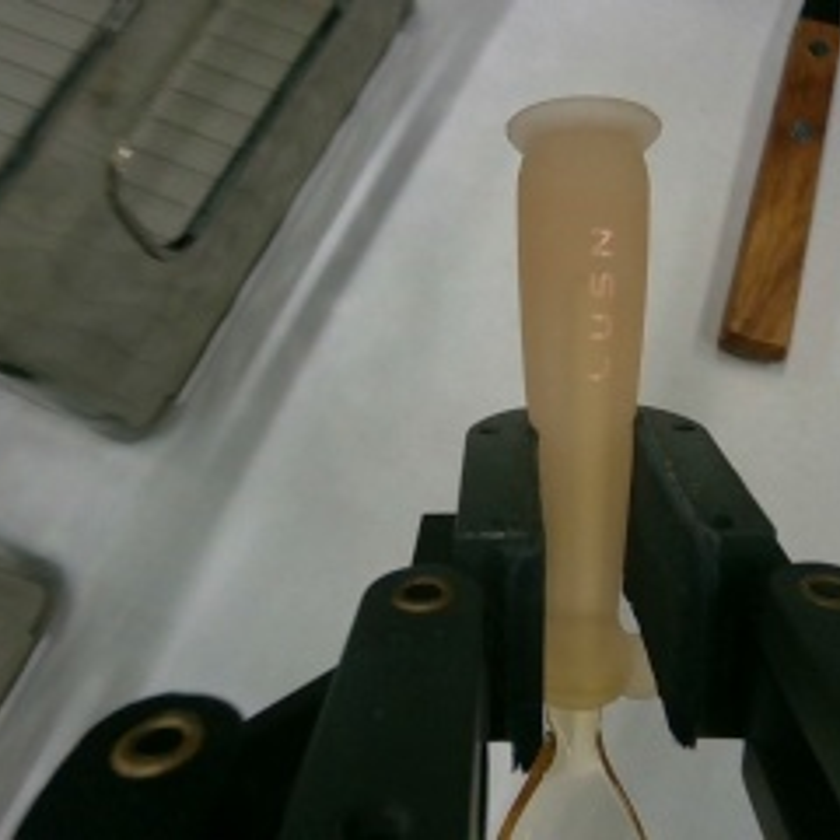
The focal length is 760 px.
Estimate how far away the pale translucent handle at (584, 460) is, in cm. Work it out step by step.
True span ≈ 7.0 cm
Edge pixels: (584, 99), (584, 708)
Span in the image = 708 - 99 = 609 px
Depth = focal length · true span / span in the image = 760 · 7.0 / 609 = 8.7 cm
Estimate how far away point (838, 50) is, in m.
0.20
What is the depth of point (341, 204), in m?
0.20
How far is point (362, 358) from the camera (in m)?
0.19
